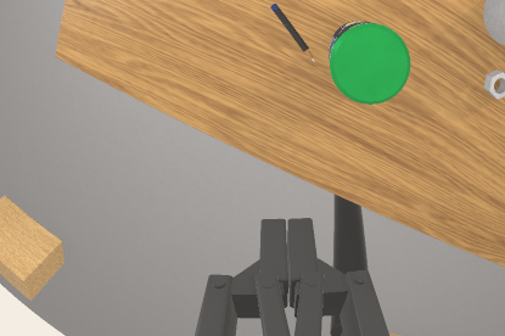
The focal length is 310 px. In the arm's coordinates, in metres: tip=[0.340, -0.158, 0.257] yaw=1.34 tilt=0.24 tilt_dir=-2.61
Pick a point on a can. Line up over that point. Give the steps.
Can: at (369, 62)
Spot straight below the gripper: (316, 79)
Offset right in the picture ~ 0.049 m
Offset up in the picture ~ 0.040 m
Picture right, in the arm's axes = (cos(yaw), sin(yaw)) = (cos(1.34), sin(1.34)) = (0.229, 0.973)
Picture up, in the arm's axes = (-sin(yaw), cos(yaw)) = (-0.973, 0.229)
Move = offset right * picture right + offset up * picture up = 0.049 * (0.229, 0.973) + 0.040 * (-0.973, 0.229) = (-0.028, 0.057) m
New position = tip + move = (0.340, -0.158) + (-0.028, 0.057) = (0.312, -0.101) m
Distance to move = sqrt((-0.028)**2 + 0.057**2) = 0.064 m
Lined up before moving (within 0.02 m)? 0.064 >= 0.02, so no
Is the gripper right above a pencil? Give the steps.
Pencil: at (291, 29)
Spot straight below the gripper: (316, 79)
Offset right in the picture ~ -0.031 m
Offset up in the picture ~ 0.062 m
Picture right, in the arm's axes = (cos(yaw), sin(yaw)) = (cos(1.34), sin(1.34)) = (0.229, 0.973)
Picture up, in the arm's axes = (-sin(yaw), cos(yaw)) = (-0.973, 0.229)
Move = offset right * picture right + offset up * picture up = -0.031 * (0.229, 0.973) + 0.062 * (-0.973, 0.229) = (-0.067, -0.016) m
New position = tip + move = (0.340, -0.158) + (-0.067, -0.016) = (0.273, -0.174) m
Distance to move = sqrt((-0.067)**2 + (-0.016)**2) = 0.069 m
Lined up (within 0.02 m)? 0.069 >= 0.02, so no
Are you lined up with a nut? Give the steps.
Nut: at (503, 84)
Spot straight below the gripper: (316, 79)
Offset right in the picture ~ 0.255 m
Offset up in the picture ~ 0.013 m
Picture right, in the arm's axes = (cos(yaw), sin(yaw)) = (cos(1.34), sin(1.34)) = (0.229, 0.973)
Picture up, in the arm's axes = (-sin(yaw), cos(yaw)) = (-0.973, 0.229)
Move = offset right * picture right + offset up * picture up = 0.255 * (0.229, 0.973) + 0.013 * (-0.973, 0.229) = (0.046, 0.251) m
New position = tip + move = (0.340, -0.158) + (0.046, 0.251) = (0.386, 0.093) m
Distance to move = sqrt(0.046**2 + 0.251**2) = 0.255 m
Lined up (within 0.02 m)? 0.255 >= 0.02, so no
